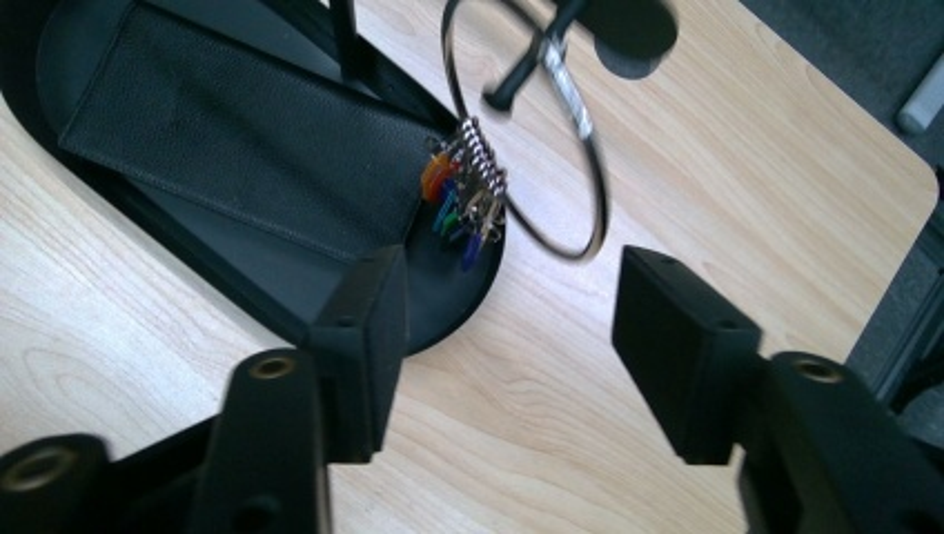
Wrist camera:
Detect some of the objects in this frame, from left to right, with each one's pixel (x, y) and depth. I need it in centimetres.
black tray: [52, 50], 27.2 cm
black leather wallet: [181, 107], 26.8 cm
colourful small key: [473, 248], 28.8 cm

